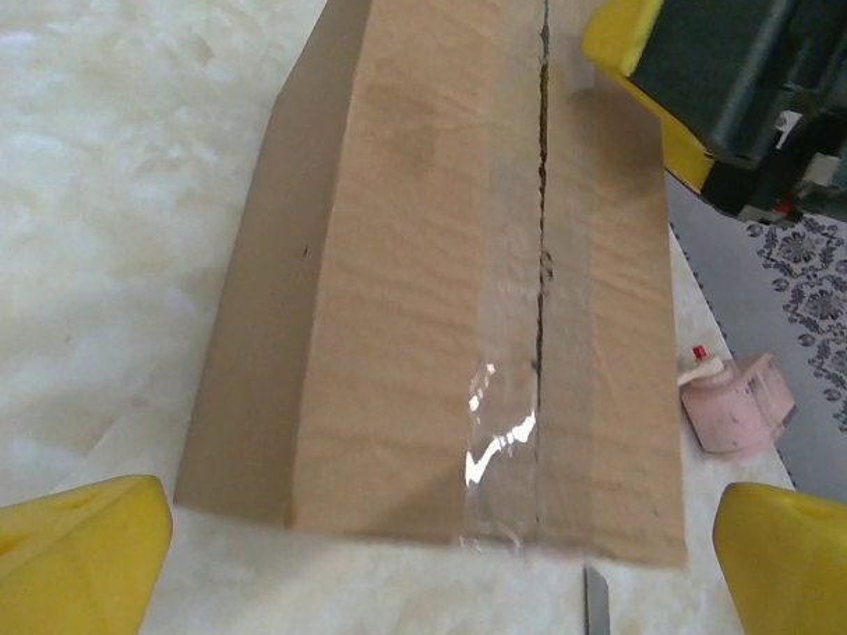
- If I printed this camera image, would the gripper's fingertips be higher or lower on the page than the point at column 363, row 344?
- lower
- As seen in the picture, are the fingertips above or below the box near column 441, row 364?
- below
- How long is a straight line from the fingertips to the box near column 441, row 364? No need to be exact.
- 5 cm
